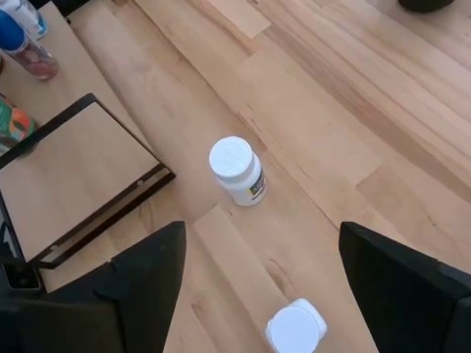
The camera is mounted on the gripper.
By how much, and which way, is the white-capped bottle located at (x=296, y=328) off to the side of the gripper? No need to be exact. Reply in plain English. The sideways correction needed to align the end effector with the white-capped bottle located at (x=296, y=328) is 0.04 meters to the right.
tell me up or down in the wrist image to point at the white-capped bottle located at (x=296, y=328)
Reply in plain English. To line up on the white-capped bottle located at (x=296, y=328), the camera view shows the gripper should go down.
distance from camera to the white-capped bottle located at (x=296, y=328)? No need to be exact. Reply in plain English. The camera sees the white-capped bottle located at (x=296, y=328) at a depth of 0.25 meters.
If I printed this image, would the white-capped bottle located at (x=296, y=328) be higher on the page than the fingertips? No.
